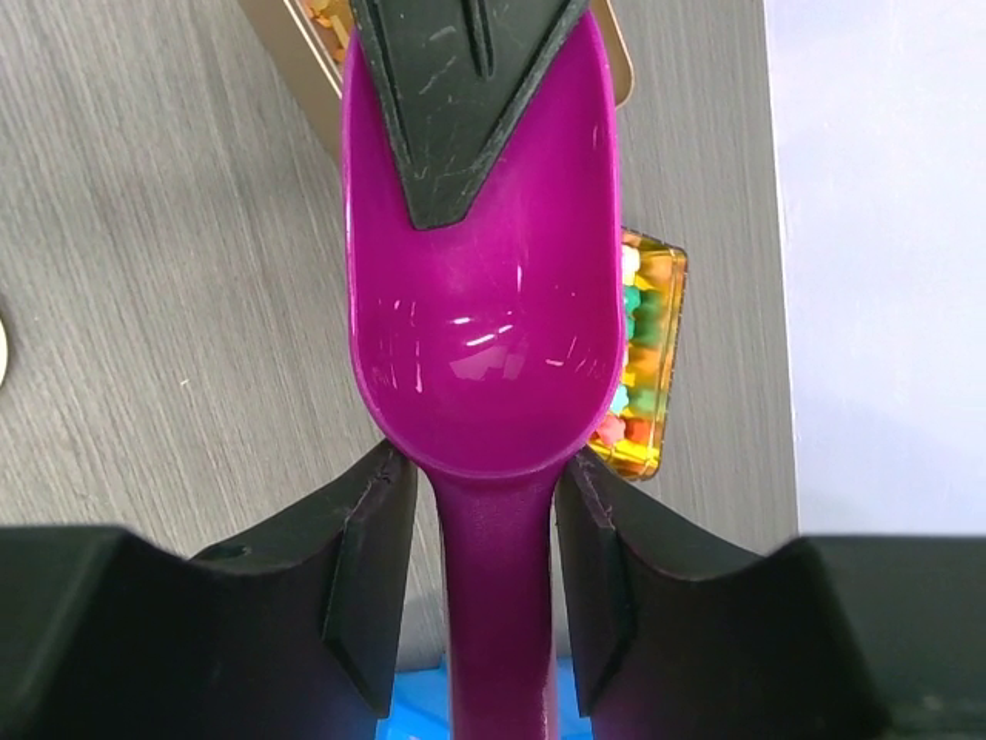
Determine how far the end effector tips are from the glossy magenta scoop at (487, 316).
About 1.3 inches.

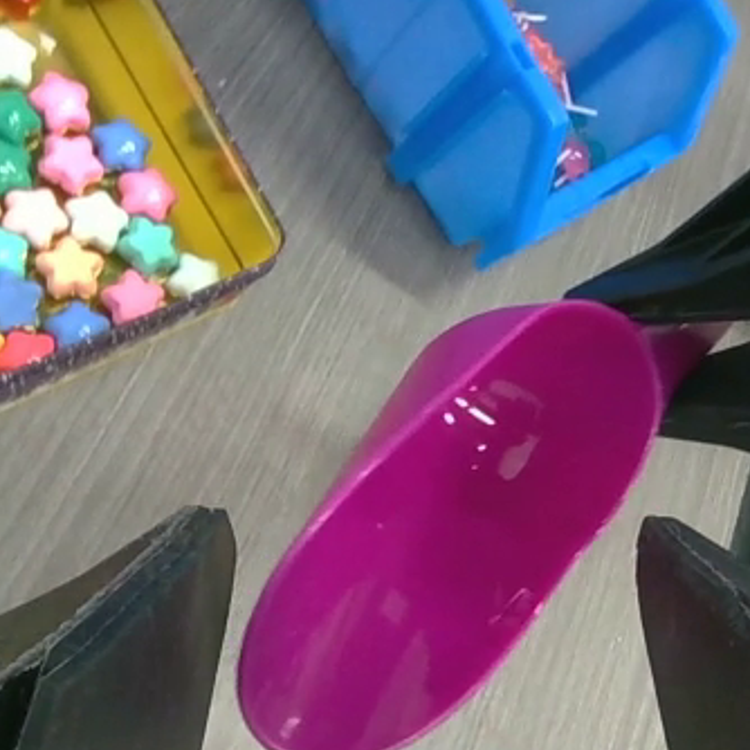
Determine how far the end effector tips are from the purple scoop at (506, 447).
About 2.4 inches.

